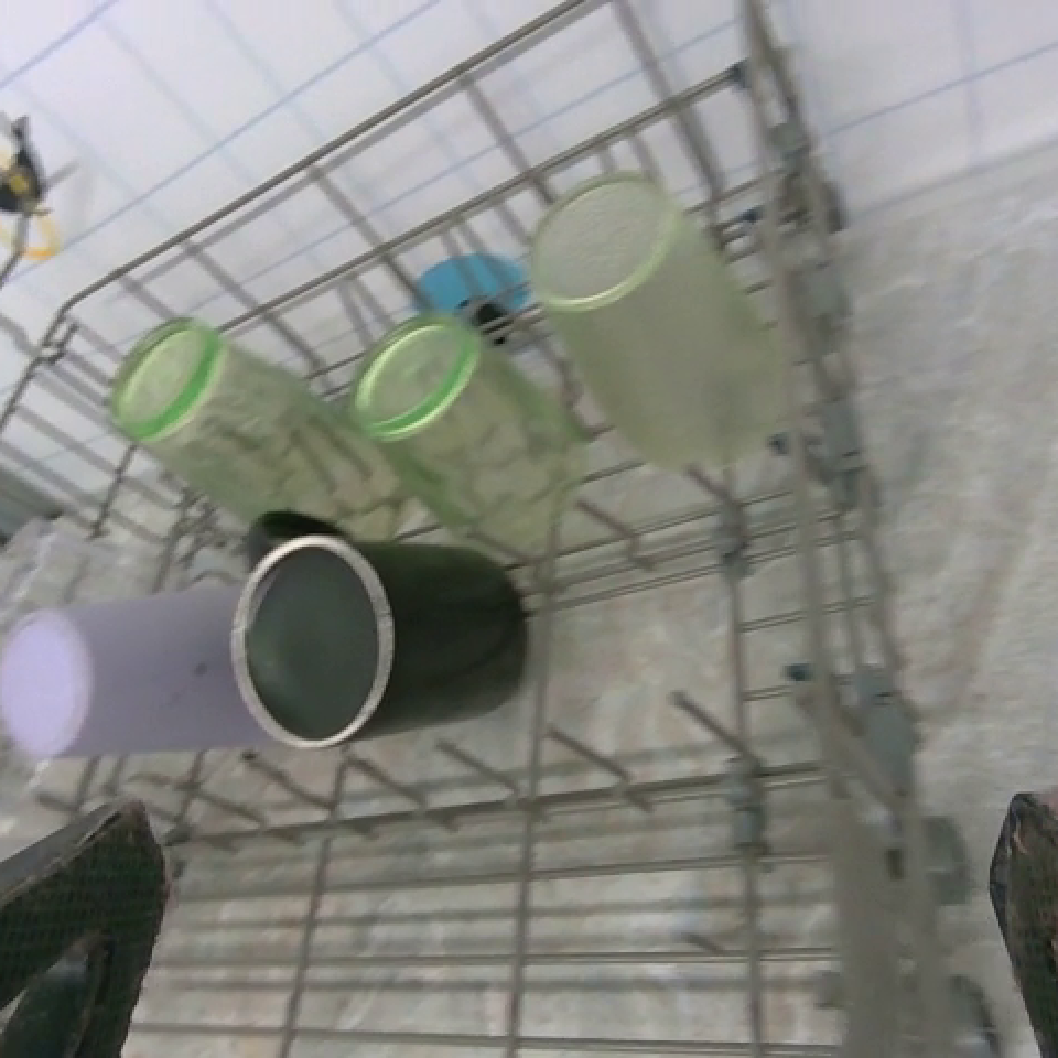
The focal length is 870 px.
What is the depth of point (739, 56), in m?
0.437
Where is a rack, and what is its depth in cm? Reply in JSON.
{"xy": [677, 854], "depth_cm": 33.3}
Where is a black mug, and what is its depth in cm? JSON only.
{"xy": [360, 640], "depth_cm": 31.4}
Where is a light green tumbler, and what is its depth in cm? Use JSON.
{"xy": [483, 446], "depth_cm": 37.0}
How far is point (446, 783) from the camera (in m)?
0.410
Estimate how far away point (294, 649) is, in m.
0.329
